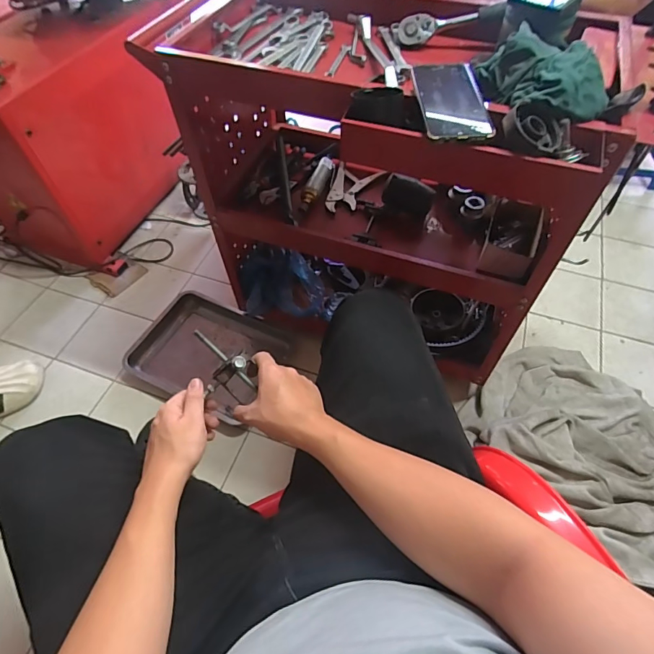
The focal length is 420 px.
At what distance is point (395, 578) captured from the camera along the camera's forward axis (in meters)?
0.353

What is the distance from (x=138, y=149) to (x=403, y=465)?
1273 mm

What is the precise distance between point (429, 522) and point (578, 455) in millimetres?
716

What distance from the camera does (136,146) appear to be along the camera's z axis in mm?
1248

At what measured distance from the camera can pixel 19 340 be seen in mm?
1142

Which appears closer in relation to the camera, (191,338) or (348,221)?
(348,221)

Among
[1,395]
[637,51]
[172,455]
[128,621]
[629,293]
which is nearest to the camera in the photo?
[128,621]

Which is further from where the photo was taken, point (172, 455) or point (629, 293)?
point (629, 293)

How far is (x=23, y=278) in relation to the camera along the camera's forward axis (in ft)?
4.127

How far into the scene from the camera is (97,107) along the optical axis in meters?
1.095

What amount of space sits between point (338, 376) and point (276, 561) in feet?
0.682

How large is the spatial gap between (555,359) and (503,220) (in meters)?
0.446

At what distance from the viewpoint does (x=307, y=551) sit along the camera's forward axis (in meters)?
0.399

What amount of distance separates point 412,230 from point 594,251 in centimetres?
69.9

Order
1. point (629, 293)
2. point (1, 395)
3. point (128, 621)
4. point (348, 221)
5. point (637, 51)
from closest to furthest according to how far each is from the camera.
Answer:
point (128, 621) → point (637, 51) → point (348, 221) → point (1, 395) → point (629, 293)

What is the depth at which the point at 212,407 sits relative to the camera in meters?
0.502

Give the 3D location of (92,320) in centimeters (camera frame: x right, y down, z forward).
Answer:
(-66.3, -1.7, 117.8)

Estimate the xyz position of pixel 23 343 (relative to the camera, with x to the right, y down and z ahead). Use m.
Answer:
(-0.829, 0.044, 1.137)

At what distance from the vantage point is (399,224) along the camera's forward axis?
2.891 ft

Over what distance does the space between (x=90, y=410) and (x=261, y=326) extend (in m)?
0.472

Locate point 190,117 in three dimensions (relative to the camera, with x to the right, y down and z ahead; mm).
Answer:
(-233, -356, 708)

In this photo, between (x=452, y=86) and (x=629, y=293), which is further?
(x=629, y=293)

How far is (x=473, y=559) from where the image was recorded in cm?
31.8
